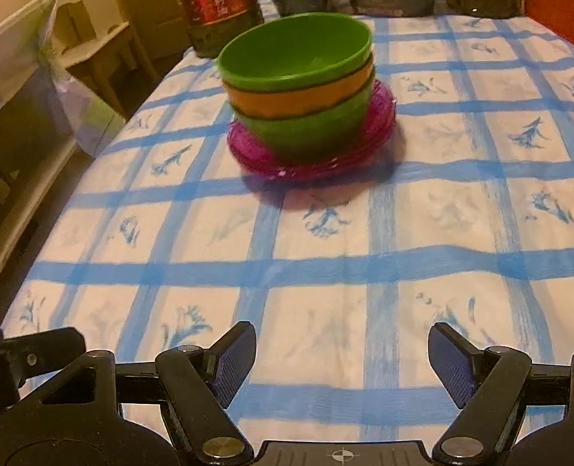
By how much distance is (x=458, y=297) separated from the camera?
27.9 cm

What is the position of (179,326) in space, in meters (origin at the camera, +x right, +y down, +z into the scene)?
(-0.094, 0.080, 0.339)

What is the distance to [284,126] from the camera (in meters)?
0.350

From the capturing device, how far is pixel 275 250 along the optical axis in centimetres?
36.7

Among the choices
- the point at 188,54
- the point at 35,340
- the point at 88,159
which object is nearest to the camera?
the point at 35,340

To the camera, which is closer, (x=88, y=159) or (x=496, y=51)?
(x=496, y=51)

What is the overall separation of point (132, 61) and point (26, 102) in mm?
1475

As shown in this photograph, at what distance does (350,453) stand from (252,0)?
0.803 meters

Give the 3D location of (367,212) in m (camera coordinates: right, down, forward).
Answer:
(0.073, -0.019, 0.365)

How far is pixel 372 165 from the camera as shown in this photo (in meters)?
0.406

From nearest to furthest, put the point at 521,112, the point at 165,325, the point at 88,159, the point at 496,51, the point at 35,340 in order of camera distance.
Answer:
the point at 35,340, the point at 165,325, the point at 521,112, the point at 496,51, the point at 88,159

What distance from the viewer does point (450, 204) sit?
0.345 metres

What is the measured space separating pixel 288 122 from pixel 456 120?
0.208 metres

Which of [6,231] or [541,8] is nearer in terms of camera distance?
[541,8]

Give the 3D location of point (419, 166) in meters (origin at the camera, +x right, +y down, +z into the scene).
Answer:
(0.131, -0.066, 0.387)

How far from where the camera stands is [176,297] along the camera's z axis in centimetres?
36.2

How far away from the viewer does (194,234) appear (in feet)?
1.346

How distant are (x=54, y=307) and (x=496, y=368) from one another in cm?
44.7

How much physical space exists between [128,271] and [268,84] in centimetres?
23.4

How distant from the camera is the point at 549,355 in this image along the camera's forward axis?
0.726 ft

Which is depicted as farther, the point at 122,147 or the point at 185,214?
the point at 122,147

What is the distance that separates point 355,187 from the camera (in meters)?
0.392

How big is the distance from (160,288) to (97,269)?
0.335 ft
